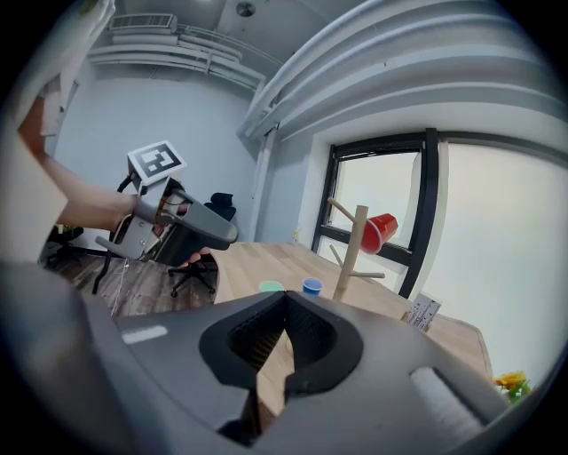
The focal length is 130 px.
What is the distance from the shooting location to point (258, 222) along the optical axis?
6.399ft

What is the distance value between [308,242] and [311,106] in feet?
4.331

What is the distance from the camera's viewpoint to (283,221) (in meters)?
1.444

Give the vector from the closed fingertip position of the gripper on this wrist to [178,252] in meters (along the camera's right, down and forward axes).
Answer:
(-0.148, -0.013, 0.055)

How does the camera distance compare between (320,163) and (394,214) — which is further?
(320,163)

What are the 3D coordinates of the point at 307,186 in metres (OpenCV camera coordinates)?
(0.201, -0.359, 1.208)

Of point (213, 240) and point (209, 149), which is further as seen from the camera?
point (209, 149)

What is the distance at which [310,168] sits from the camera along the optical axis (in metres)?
1.179

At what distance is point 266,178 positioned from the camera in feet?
5.896

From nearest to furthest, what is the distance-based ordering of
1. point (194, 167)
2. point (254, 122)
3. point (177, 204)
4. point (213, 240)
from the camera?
point (177, 204) → point (213, 240) → point (254, 122) → point (194, 167)

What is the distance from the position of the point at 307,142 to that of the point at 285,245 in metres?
1.021

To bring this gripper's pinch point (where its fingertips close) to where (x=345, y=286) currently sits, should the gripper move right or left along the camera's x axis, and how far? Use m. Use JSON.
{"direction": "right", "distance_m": 0.121}

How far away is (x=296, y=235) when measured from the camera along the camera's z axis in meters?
1.155

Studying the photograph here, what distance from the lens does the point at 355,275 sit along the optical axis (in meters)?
0.216

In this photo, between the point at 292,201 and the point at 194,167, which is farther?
the point at 194,167

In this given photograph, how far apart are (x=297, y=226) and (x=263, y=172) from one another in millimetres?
836

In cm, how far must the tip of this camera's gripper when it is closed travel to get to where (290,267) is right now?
62.0

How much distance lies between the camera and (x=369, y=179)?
3.318ft

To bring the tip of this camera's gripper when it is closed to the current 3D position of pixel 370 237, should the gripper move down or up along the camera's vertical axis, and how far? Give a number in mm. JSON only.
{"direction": "up", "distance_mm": 30}

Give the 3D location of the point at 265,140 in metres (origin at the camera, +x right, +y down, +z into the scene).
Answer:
(-0.255, -1.072, 1.539)

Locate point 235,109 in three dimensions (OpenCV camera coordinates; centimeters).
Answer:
(-75.3, -172.7, 157.8)

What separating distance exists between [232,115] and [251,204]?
1400 millimetres

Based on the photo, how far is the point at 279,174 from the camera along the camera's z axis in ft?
5.360

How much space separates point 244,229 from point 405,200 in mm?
2005

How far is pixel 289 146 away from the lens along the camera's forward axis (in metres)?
1.479

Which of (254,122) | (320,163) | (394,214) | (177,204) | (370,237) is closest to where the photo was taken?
(177,204)

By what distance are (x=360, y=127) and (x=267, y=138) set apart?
109.8 centimetres
